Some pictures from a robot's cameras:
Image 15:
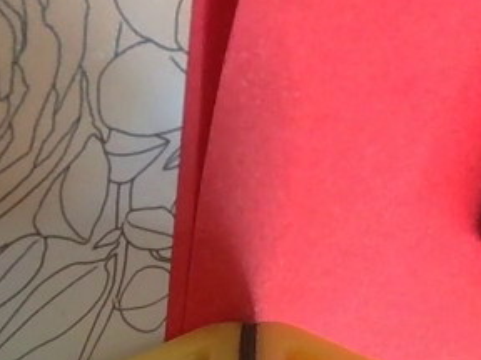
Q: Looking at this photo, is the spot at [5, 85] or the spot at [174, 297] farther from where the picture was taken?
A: spot at [174, 297]
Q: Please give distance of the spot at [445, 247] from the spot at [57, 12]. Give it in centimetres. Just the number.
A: 8.2
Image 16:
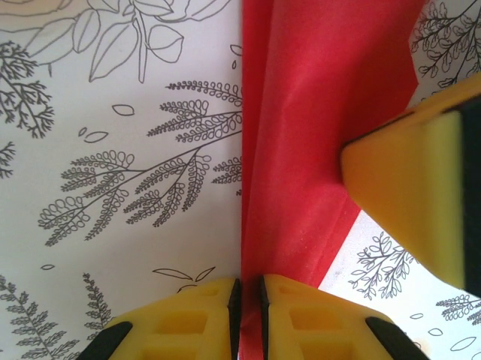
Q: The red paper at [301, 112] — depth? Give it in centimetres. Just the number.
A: 8.3
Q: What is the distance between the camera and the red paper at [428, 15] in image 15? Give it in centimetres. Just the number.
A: 9.2
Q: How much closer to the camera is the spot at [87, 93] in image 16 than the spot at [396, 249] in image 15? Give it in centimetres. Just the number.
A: 3.3
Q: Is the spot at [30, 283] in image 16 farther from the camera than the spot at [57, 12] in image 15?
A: Yep
